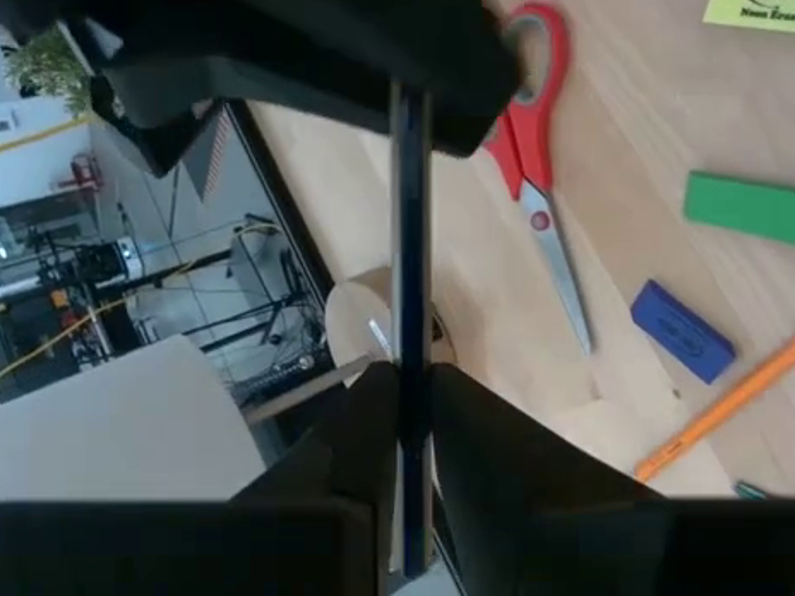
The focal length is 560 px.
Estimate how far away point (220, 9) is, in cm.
11.0
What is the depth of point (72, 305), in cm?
375.9
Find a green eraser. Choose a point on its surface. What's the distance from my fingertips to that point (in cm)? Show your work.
Where the fingertips would meet: at (415, 389), depth ≈ 11.0 cm
Green eraser: at (773, 211), depth ≈ 20.3 cm
Ahead = object depth - fingertip depth = 20.3 - 11.0 = 9.3 cm
Right of the fingertips ≈ 14.1 cm
Down from the fingertips ≈ -4.9 cm
Distance = √(ahead² + right² + down²) = √(9.3² + 14.1² + (-4.9)²) = 17.6 cm
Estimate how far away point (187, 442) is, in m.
0.32
